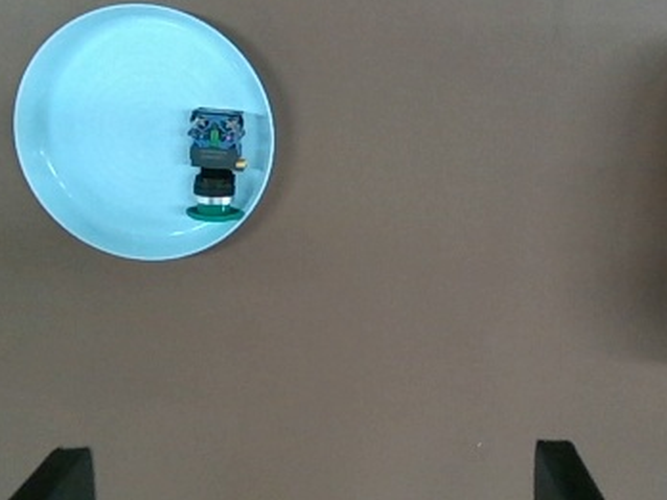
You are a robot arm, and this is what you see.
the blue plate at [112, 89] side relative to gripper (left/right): Left
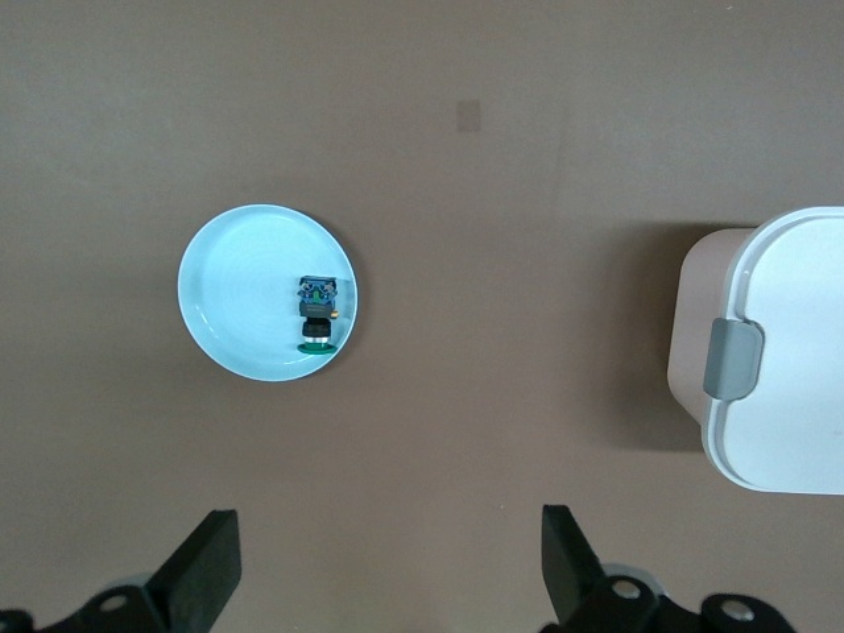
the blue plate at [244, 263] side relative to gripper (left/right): Left
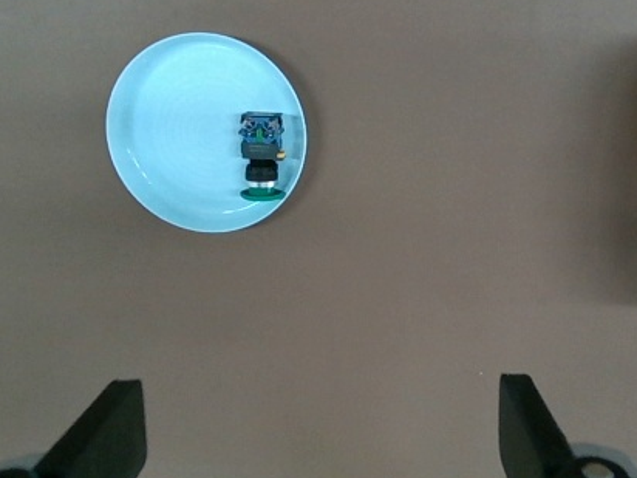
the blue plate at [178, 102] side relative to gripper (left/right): Left
